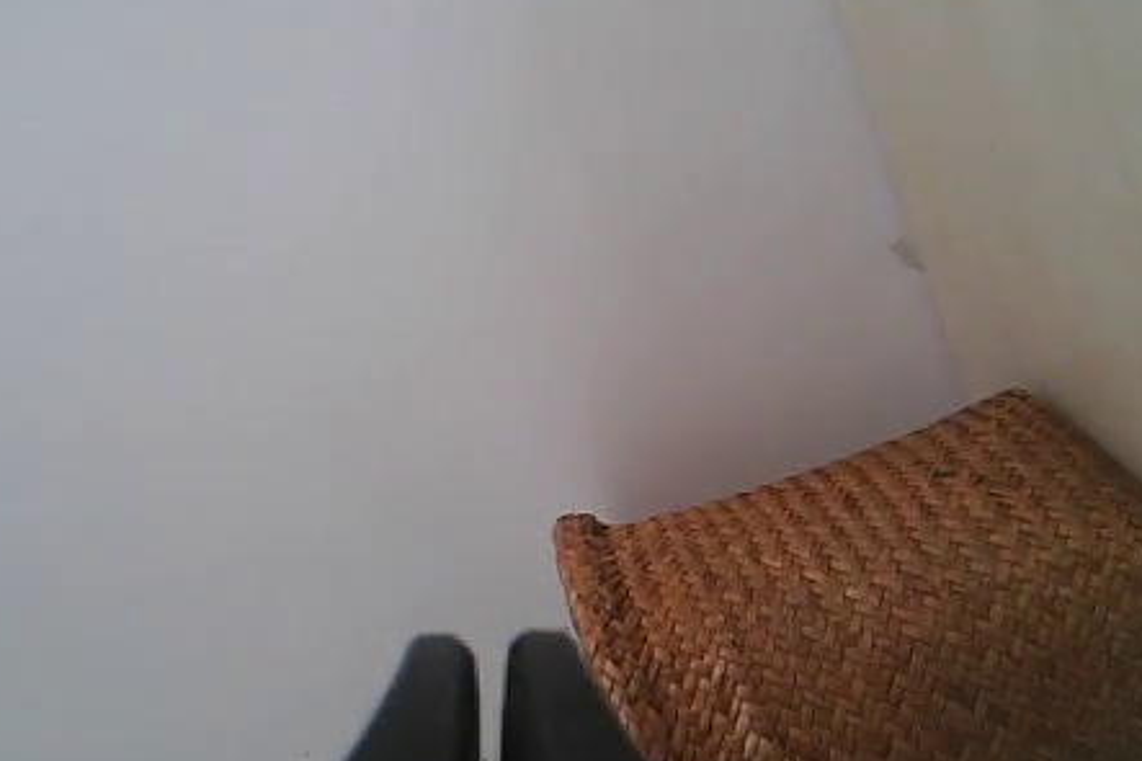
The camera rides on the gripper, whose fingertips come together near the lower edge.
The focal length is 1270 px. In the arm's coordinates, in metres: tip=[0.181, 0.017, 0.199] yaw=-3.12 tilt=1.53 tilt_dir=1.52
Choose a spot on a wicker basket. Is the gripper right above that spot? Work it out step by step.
Wicker basket: at (934, 672)
Where the gripper would land: right of the picture
Gap right in the picture ≈ 0.237 m, ignoring height (the point only appears left of the landing spot because of the viewpoint)
Gap up in the picture ≈ -0.338 m
Picture right, in the arm's axes = (cos(yaw), sin(yaw)) = (cos(-3.12), sin(-3.12)) = (-1.000, -0.022)
Picture up, in the arm's axes = (-sin(yaw), cos(yaw)) = (0.022, -1.000)
Move = gap right × picture right + gap up × picture up = 0.237 × (-1.000, -0.022) + (-0.338) × (0.022, -1.000) = (-0.244, 0.333) m
Goal = tip + move = (0.181, 0.017) + (-0.244, 0.333) = (-0.063, 0.350) m
Distance to move = √((-0.244)² + 0.333²) = 0.413 m
Lined up (within 0.02 m)? 0.413 ≥ 0.02, so no
